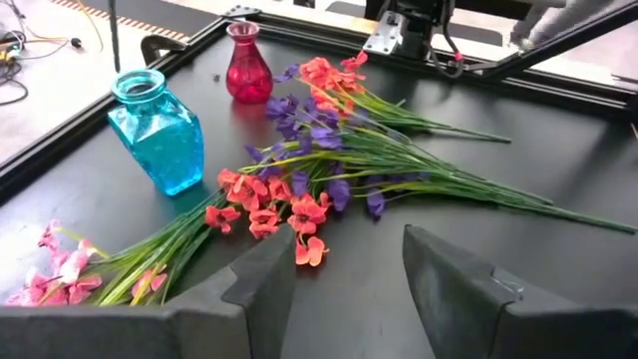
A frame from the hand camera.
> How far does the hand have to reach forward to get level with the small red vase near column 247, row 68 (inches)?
Moving straight along its axis, the tool tip reaches the level of the small red vase near column 247, row 68 after 15.1 inches.
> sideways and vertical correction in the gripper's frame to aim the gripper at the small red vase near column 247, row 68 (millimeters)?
In the gripper frame, pointing the fingers straight at the small red vase near column 247, row 68 calls for a shift of 116 millimeters left and 52 millimeters up.
